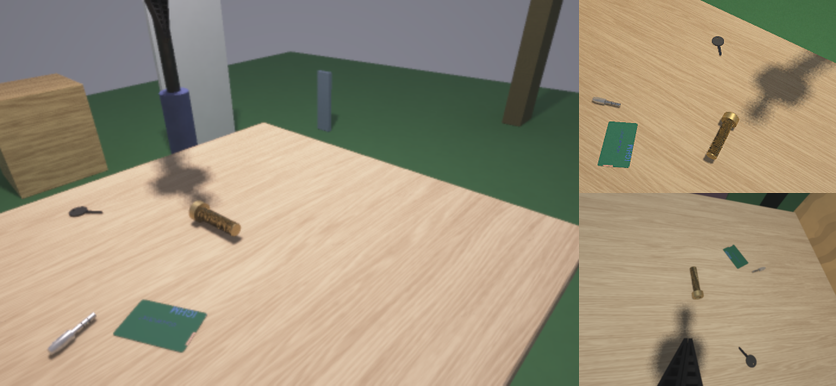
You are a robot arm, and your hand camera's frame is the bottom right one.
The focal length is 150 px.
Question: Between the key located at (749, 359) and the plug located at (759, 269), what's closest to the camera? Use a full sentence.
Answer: Of the two, the key located at (749, 359) and the plug located at (759, 269), the one nearest the camera is the key.

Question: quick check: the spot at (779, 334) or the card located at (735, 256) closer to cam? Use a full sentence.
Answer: Checking the spot at (779, 334) against the card located at (735, 256), the one with less depth is the spot at (779, 334).

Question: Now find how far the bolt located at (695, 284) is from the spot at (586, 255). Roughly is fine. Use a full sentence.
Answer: The Euclidean distance from the spot at (586, 255) to the bolt located at (695, 284) measures 29 cm.

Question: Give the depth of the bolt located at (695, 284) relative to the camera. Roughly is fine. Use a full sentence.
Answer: Measured from the camera, the bolt located at (695, 284) is 40 cm away.

